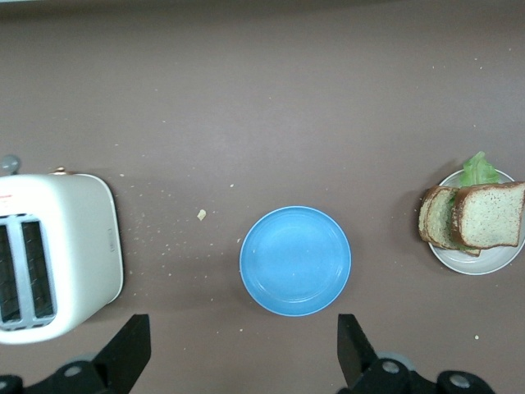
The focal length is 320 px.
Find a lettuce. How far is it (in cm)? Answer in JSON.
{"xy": [478, 171], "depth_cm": 55.2}
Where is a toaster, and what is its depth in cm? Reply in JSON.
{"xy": [61, 254], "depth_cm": 40.8}
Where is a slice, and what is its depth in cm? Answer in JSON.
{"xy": [487, 211], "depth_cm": 52.0}
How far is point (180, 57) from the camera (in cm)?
56.0
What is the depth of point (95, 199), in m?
0.501
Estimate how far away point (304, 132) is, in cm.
57.7
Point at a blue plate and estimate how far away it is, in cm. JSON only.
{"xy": [296, 256], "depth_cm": 58.3}
